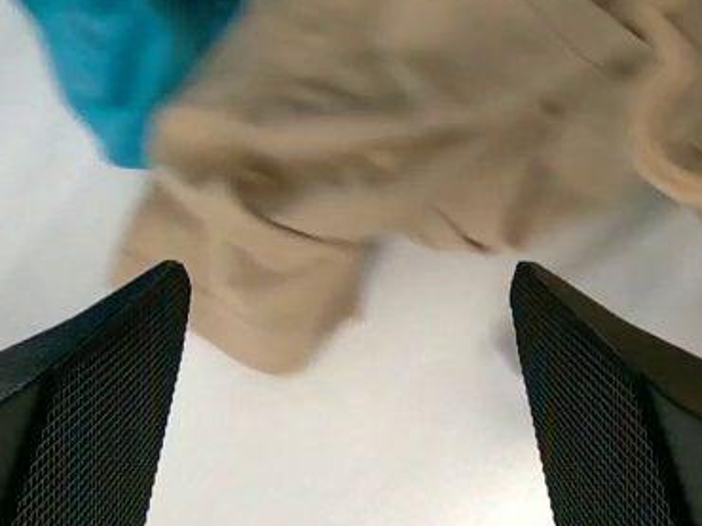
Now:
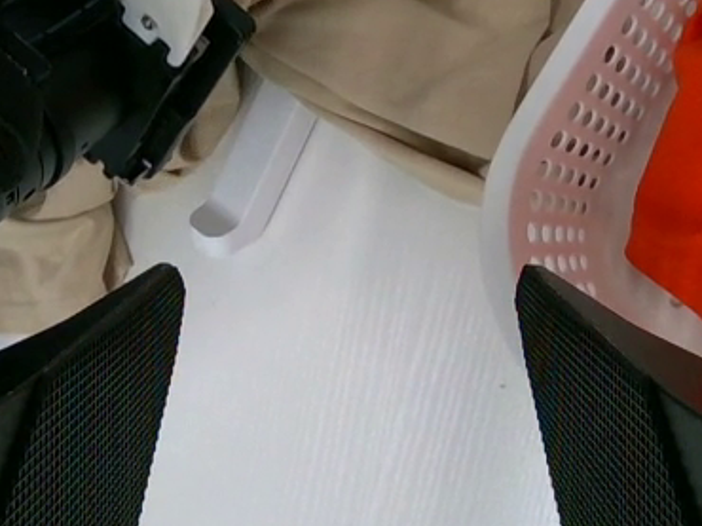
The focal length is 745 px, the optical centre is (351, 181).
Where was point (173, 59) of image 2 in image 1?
moved
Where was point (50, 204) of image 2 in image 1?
[295, 205]
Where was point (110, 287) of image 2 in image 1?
[313, 324]
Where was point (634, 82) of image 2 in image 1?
out of view
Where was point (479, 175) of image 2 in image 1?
out of view
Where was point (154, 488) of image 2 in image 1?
out of view
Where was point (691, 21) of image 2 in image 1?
out of view
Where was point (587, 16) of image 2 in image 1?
out of view
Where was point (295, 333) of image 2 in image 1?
out of view
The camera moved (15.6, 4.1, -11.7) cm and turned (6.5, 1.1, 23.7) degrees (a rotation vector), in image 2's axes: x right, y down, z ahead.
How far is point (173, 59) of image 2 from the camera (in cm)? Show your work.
In image 1: it moved, so can't triangulate
Depth by eye: about 24.6 cm
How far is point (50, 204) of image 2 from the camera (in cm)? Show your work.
In image 1: (295, 205)
Lens distortion: small
Without the rotation = (295, 205) rotated by (-6.5, -1.1, -23.7) degrees = (312, 312)
Disparity in x = 312 - 50 = 262 px
Pixels from centre = 312 - 351 = -39 px
Depth = (focal length * move right - pixels from centre * move ahead) / disparity = (745 * 15.6 - (-39) * (-11.7)) / 262 = (11622 - 456.3) / 262 = 11165.7 / 262 = 42.6 cm
